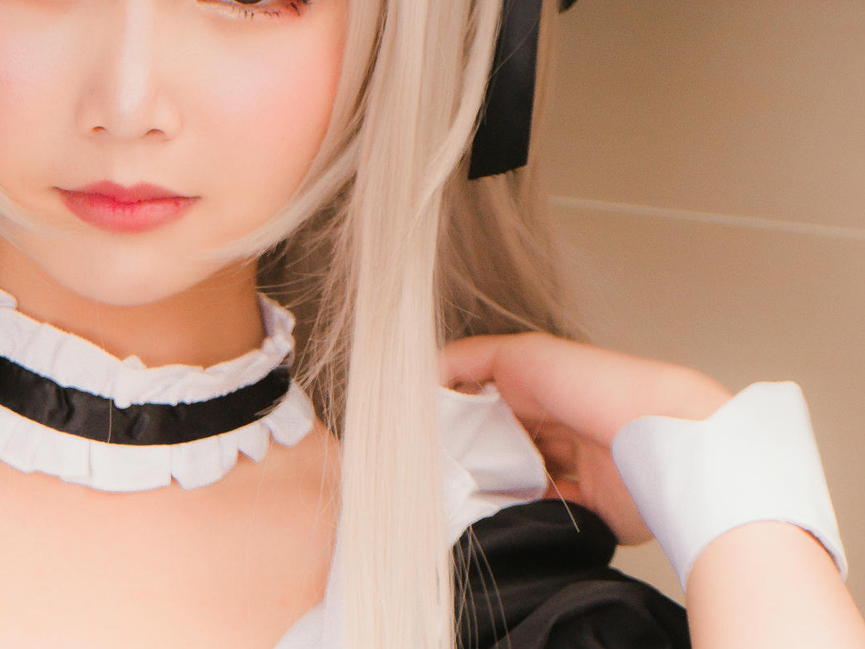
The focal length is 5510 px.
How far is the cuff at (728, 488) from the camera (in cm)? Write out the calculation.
Edges: (794, 382), (845, 573)
Real size ≈ 5.9 cm
Apparent size = √((845 − 794)² + (573 − 382)²) = 198 px
Depth = focal length × real size / apparent size = 5510 × 5.9 / 198 = 164.2 cm
